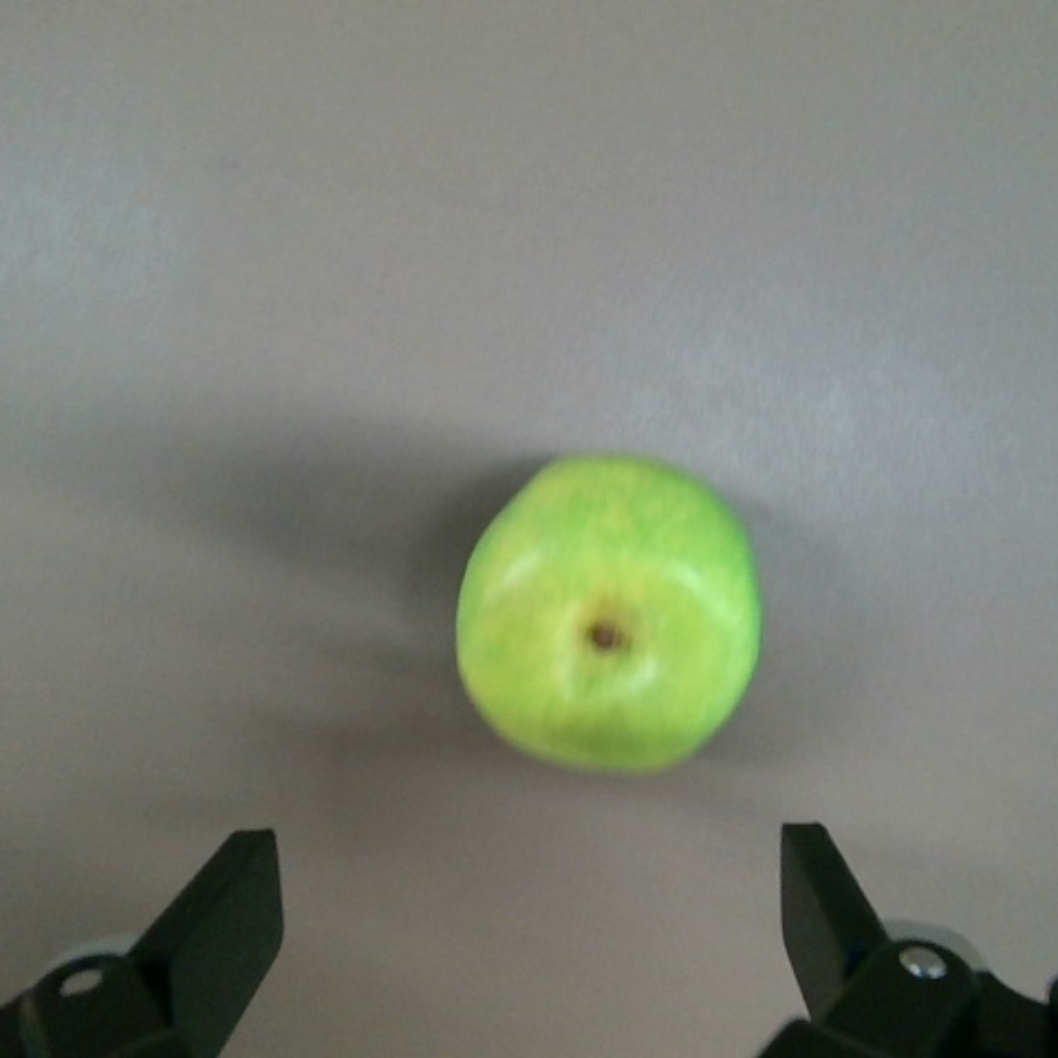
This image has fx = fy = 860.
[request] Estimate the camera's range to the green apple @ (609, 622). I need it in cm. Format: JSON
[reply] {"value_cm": 20}
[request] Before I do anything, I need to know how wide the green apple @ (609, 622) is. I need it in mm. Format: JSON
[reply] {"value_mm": 73}
